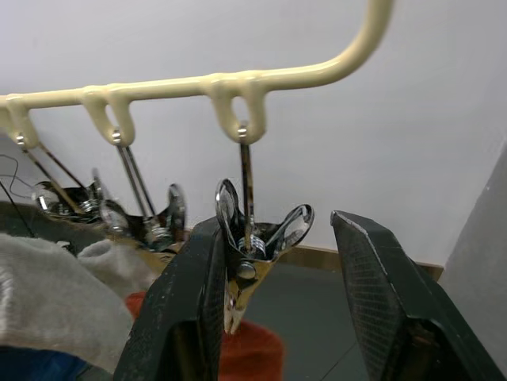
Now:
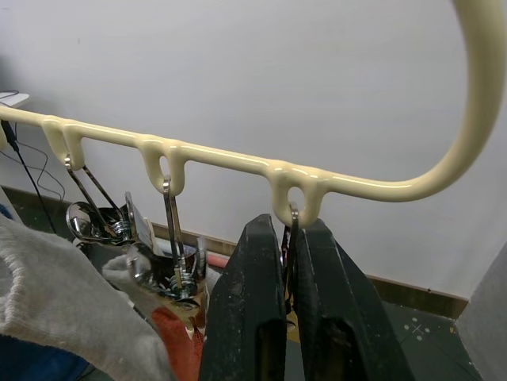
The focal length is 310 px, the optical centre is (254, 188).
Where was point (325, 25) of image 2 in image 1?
[288, 11]
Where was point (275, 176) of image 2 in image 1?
moved
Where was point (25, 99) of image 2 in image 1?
out of view
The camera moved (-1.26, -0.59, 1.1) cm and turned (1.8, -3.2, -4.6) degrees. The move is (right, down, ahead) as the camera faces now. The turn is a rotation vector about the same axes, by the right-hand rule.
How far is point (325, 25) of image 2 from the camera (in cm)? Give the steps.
Same point in image 1: (288, 11)
Lens distortion: small
Corrected for the turn = (288, 11) rotated by (-1.8, 3.2, 4.6) degrees = (319, 26)
Parallax in x = 319 − 325 = -6 px, too small to triangulate
Estimated depth ≈ 66.4 cm
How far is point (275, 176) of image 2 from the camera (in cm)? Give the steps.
Same point in image 1: it moved, so can't triangulate
Estimated depth ≈ 8.3 cm
